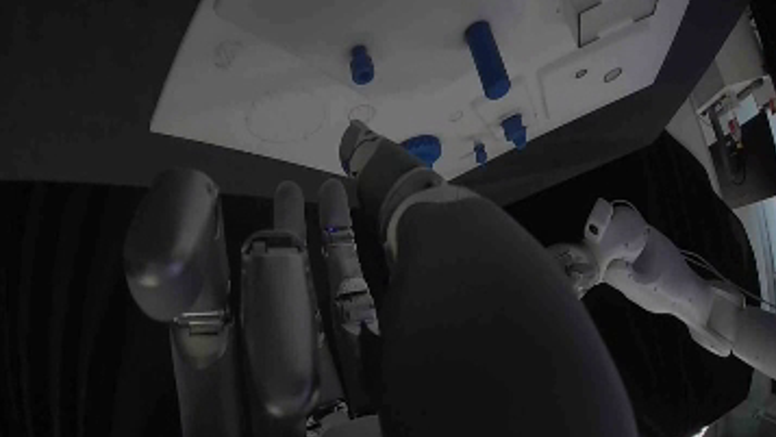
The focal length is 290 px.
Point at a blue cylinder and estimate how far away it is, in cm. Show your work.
Pixel: (479, 35)
Endpoints: (474, 22), (500, 96)
Apparent size = √((500 − 474)² + (96 − 22)²) = 78 px
True size ≈ 4.0 cm
Depth = focal length × true size ÷ apparent size = 290 × 4.0 ÷ 78 = 14.9 cm
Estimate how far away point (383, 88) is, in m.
0.193
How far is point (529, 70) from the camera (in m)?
0.229
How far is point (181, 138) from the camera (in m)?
0.185
